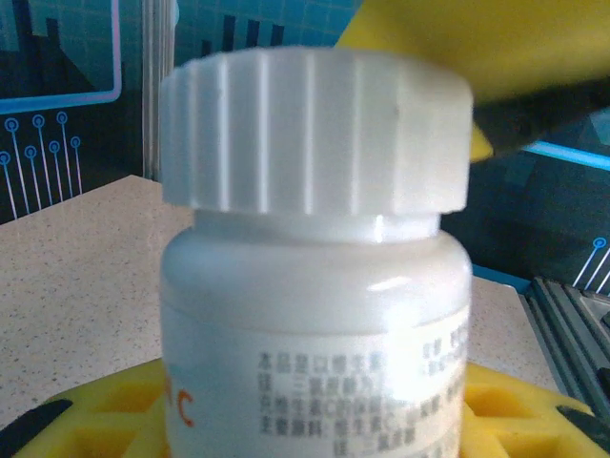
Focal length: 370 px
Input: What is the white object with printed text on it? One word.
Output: Bottle
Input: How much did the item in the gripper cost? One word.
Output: Unknown
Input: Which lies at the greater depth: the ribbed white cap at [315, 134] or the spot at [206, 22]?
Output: The spot at [206, 22]
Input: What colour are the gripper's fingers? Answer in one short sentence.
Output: The gripper's fingers are yellow and black.
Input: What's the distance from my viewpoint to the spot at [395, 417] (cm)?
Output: 4.9 cm
